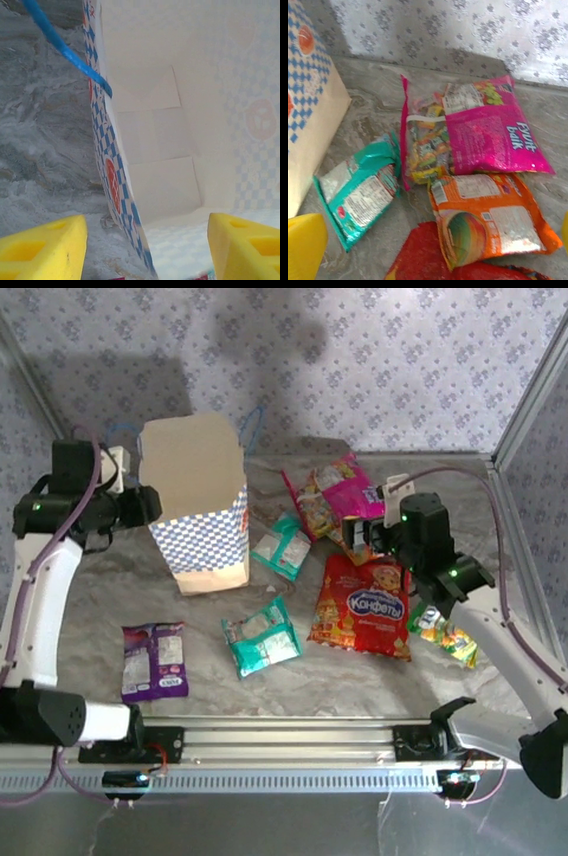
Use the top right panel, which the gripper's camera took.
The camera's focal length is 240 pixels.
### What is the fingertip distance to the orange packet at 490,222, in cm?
It's 22.2 cm.

